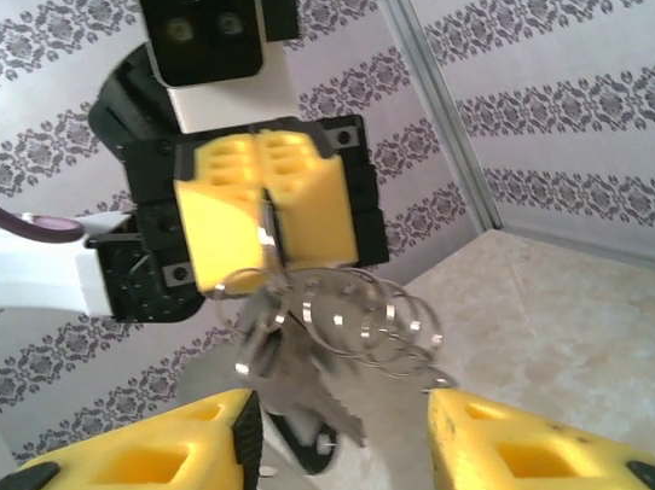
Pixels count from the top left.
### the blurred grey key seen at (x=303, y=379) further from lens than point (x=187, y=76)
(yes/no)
No.

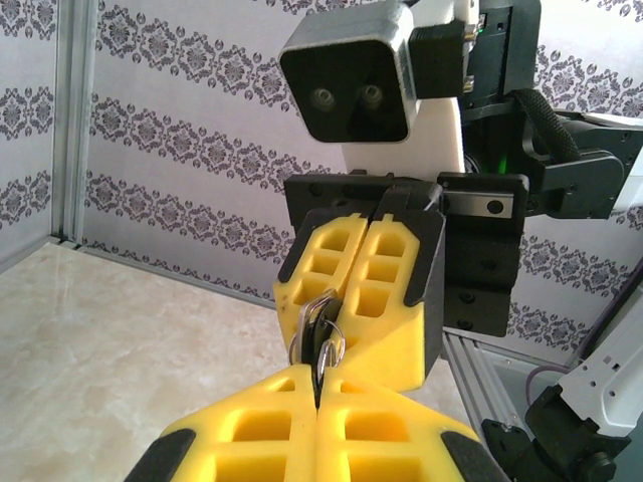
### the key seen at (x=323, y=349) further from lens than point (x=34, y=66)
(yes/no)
No.

